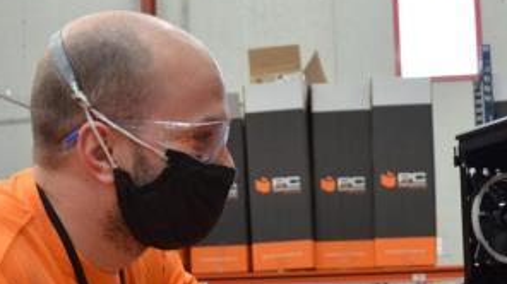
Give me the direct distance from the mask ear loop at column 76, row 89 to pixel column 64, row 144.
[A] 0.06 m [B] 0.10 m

[A] 0.06 m

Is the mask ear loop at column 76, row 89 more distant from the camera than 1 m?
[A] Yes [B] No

[B] No

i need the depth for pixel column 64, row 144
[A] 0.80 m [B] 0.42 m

[A] 0.80 m

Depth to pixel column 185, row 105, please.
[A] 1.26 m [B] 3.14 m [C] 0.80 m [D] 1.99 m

[C] 0.80 m

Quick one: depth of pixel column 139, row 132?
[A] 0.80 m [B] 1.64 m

[A] 0.80 m

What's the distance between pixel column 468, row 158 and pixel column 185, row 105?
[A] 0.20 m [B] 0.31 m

[B] 0.31 m

